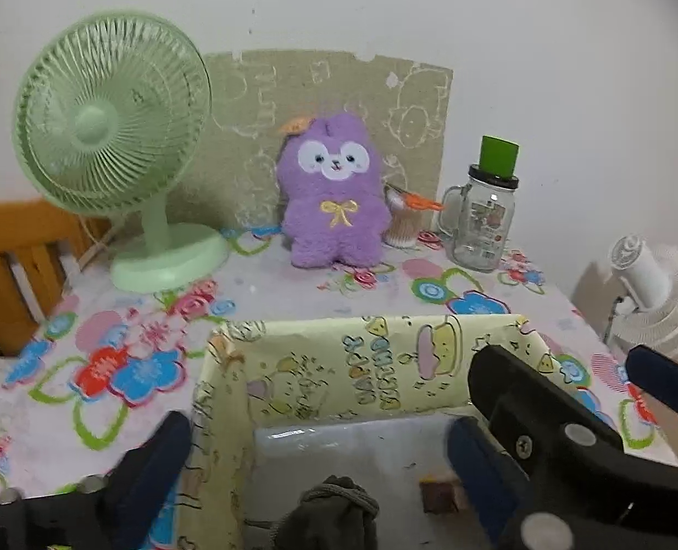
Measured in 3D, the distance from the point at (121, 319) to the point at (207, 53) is 383 mm.
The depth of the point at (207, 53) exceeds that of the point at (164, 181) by 89 mm.
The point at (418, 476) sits 188 mm from the camera.
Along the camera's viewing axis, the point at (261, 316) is 336 mm out.
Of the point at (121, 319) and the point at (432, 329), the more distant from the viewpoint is the point at (121, 319).
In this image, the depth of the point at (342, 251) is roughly 419 mm.
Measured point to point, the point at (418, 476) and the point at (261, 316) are 217 mm apart.
